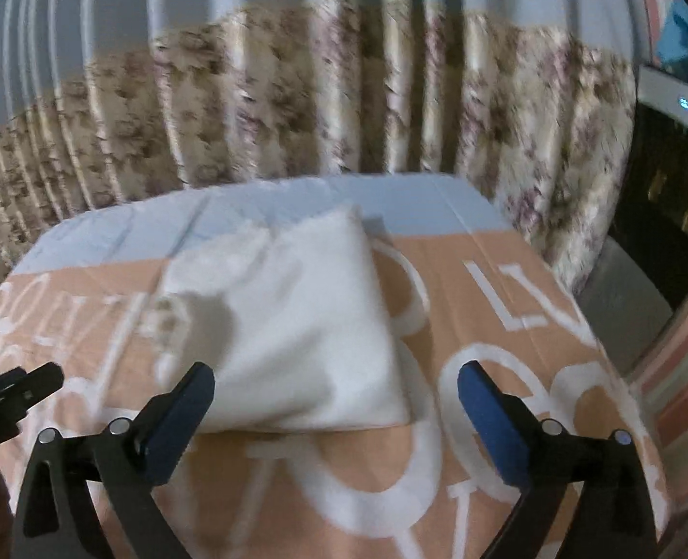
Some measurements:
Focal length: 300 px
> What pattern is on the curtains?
Floral print
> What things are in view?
A white cloth, a bed with a printed cover, curtains and two gripper fingers are in view.
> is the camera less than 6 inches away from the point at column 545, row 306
No
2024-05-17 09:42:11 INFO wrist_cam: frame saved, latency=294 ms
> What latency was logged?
The logged latency was 294 ms.
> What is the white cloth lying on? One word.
Bed
